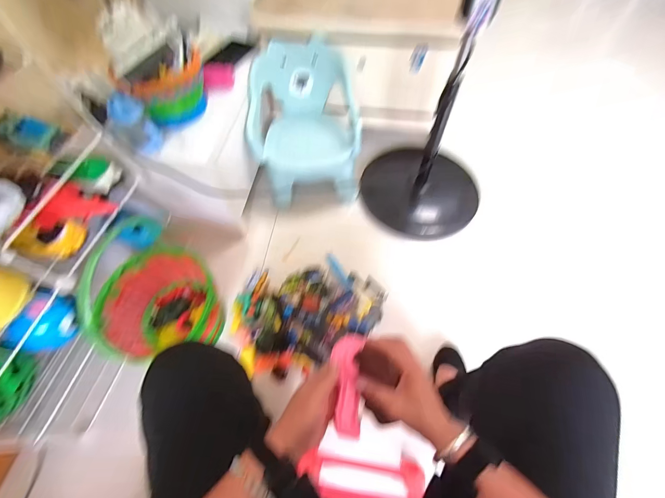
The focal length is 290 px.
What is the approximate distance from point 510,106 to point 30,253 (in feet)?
5.883

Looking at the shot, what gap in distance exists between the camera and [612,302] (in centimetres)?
102.9

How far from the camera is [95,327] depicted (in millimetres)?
742

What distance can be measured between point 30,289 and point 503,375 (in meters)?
0.911

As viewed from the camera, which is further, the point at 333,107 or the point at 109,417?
the point at 333,107

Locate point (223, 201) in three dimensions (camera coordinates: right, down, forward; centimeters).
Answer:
(-33.3, -14.5, 90.0)

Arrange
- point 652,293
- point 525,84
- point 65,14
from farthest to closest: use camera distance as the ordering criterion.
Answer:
point 525,84, point 652,293, point 65,14

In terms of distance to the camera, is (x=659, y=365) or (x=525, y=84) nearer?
(x=659, y=365)

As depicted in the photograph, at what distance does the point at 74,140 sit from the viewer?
634 millimetres

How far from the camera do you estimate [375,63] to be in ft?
3.158

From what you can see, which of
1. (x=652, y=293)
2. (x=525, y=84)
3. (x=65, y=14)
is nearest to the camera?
(x=65, y=14)

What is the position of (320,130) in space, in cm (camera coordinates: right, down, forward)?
(-4.2, -42.0, 104.5)

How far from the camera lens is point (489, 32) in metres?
1.660

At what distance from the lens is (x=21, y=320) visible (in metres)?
0.624

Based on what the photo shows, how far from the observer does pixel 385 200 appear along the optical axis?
1.090 metres

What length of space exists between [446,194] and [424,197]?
0.079 meters

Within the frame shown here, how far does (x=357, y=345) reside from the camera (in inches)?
15.78

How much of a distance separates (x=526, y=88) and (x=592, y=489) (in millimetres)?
1616

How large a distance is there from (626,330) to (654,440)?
1.134ft

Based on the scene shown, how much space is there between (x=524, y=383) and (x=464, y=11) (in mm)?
696

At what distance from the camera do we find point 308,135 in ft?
3.394

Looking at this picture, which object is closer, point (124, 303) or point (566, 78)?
point (124, 303)

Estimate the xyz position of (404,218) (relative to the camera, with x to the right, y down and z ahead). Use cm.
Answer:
(26.8, -11.5, 109.7)
